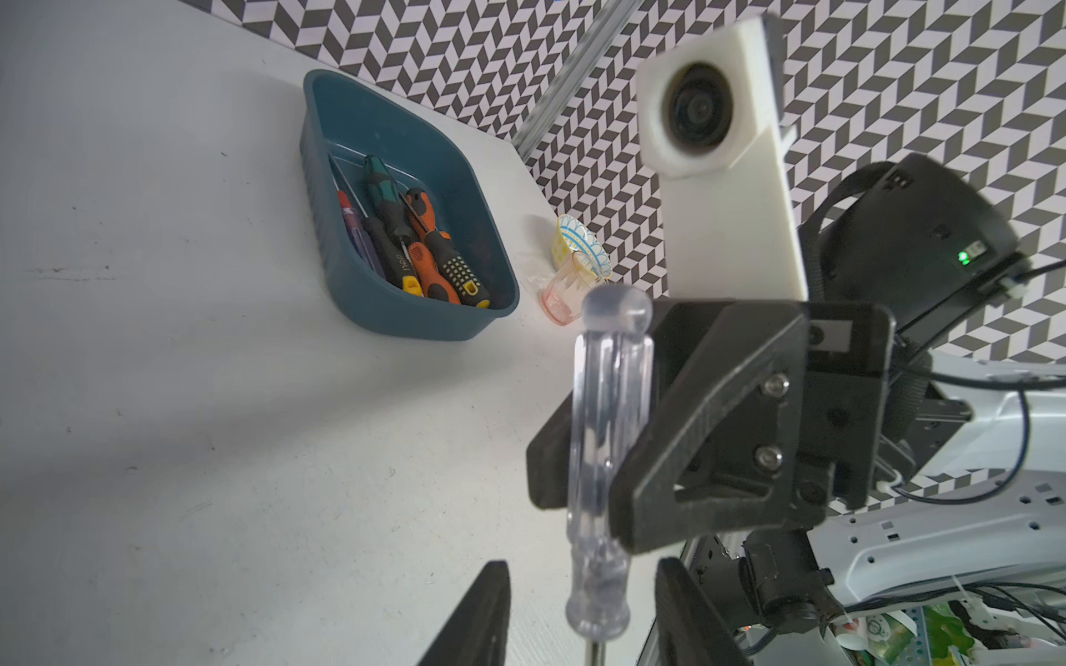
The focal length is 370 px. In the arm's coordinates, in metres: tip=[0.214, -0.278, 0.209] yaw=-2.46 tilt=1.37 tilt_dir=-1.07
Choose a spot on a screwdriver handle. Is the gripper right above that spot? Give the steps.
Screwdriver handle: pixel (603, 392)
Where the gripper would land: (557, 560)
Gap right in the picture ≈ -0.015 m (as if seen from straight overhead; perspective puts the point's pixel right of the landing spot)
Gap up in the picture ≈ 0.023 m
Picture right, in the arm's axes = (cos(yaw), sin(yaw)) = (cos(-2.46), sin(-2.46)) = (-0.777, -0.630)
Picture up, in the arm's axes = (-sin(yaw), cos(yaw)) = (0.630, -0.777)
Move = gap right × picture right + gap up × picture up = -0.015 × (-0.777, -0.630) + 0.023 × (0.630, -0.777) = (0.026, -0.008) m
Target = tip + move = (0.214, -0.278) + (0.026, -0.008) = (0.240, -0.286) m
Length of the move = √(0.026² + (-0.008)²) = 0.027 m
Lined up (within 0.02 m)? 0.027 ≥ 0.02, so no
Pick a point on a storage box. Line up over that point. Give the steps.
Storage box: pixel (358, 289)
Where the gripper would land: (557, 560)
Gap right in the picture ≈ -0.073 m
Gap up in the picture ≈ 0.205 m
Picture right, in the arm's axes = (cos(yaw), sin(yaw)) = (cos(-2.46), sin(-2.46)) = (-0.777, -0.630)
Picture up, in the arm's axes = (-sin(yaw), cos(yaw)) = (0.630, -0.777)
Move = gap right × picture right + gap up × picture up = -0.073 × (-0.777, -0.630) + 0.205 × (0.630, -0.777) = (0.186, -0.113) m
Target = tip + move = (0.214, -0.278) + (0.186, -0.113) = (0.400, -0.391) m
Length of the move = √(0.186² + (-0.113)²) = 0.218 m
Lined up to begin with (within 0.02 m)? 0.218 ≥ 0.02, so no
